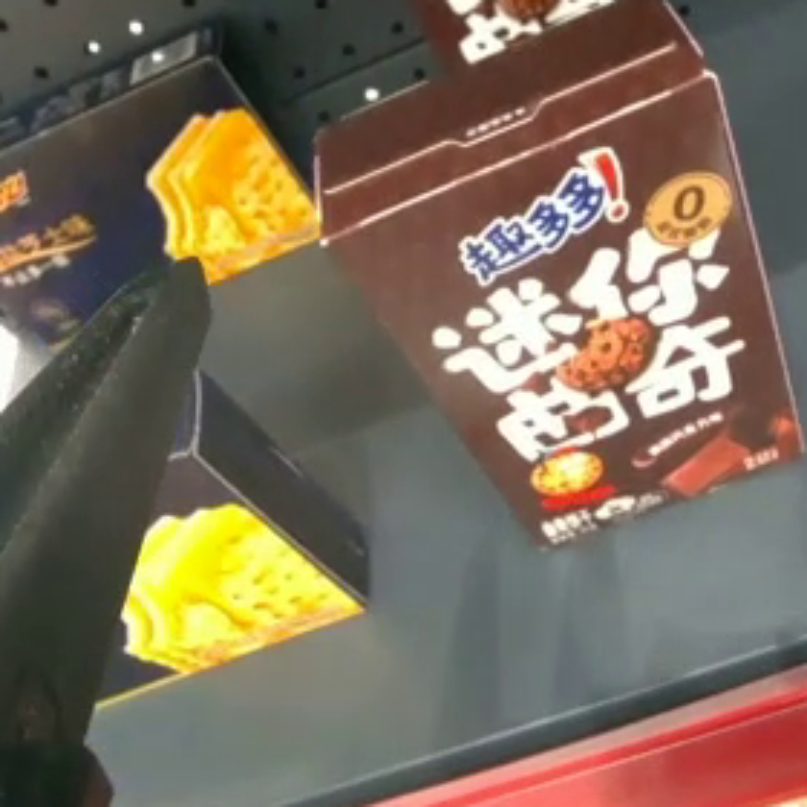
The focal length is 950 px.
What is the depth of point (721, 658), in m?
0.28
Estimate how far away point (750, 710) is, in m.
0.26
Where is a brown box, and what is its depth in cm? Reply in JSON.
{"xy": [534, 208], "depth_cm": 20.5}
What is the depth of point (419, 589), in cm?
32.4
